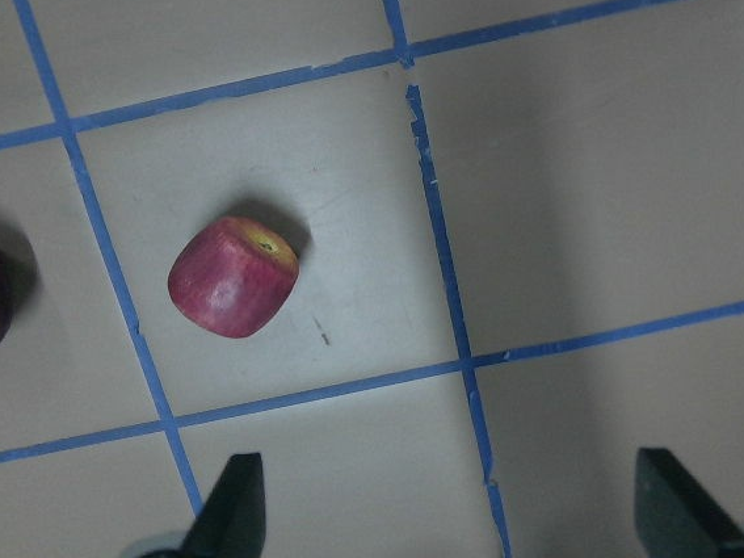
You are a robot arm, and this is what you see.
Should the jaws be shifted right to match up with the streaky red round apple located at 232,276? No.
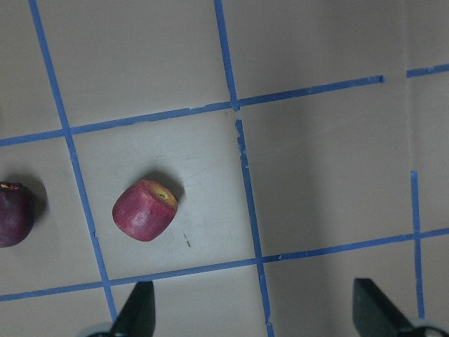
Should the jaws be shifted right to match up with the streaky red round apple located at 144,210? No.
